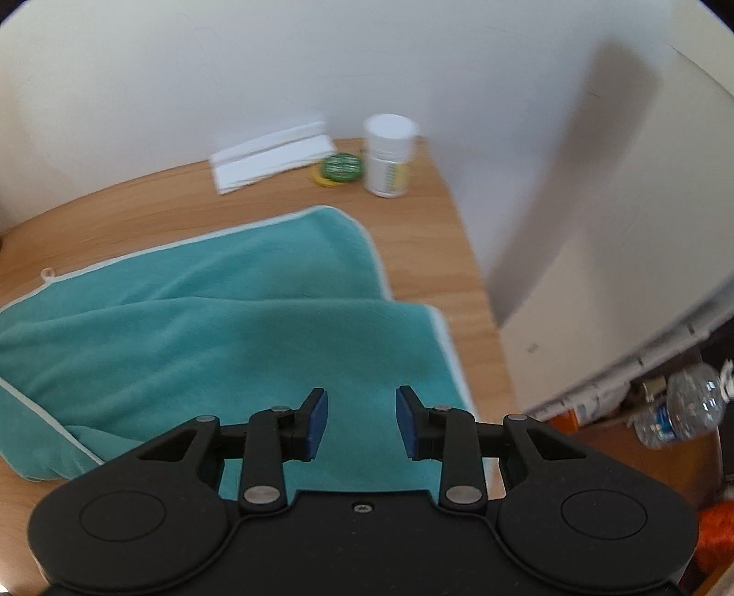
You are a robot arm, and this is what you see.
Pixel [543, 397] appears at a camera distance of 45 cm.
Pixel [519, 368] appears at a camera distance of 53 cm.
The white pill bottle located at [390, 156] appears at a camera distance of 26 cm.
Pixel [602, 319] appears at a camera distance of 32 cm.
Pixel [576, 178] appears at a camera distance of 42 cm.
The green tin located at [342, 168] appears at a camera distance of 31 cm.
